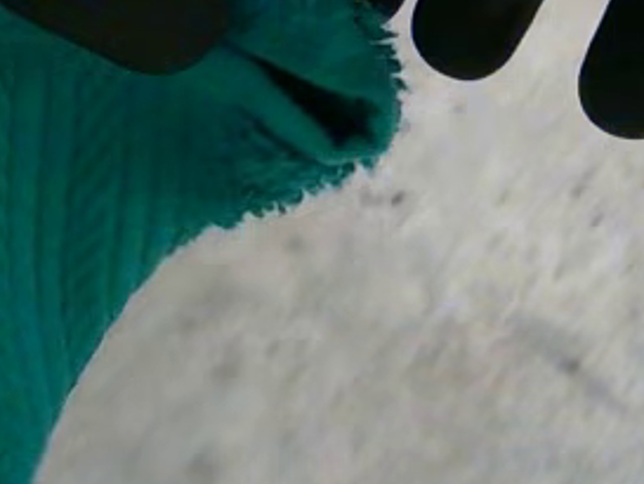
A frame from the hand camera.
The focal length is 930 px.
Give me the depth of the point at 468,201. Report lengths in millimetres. 532 mm
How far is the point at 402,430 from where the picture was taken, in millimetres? 487 mm
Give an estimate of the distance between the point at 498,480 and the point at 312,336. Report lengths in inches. 4.6 in
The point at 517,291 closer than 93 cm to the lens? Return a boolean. True
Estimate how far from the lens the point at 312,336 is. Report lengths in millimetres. 498 mm
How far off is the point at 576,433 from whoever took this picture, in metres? 0.496 m
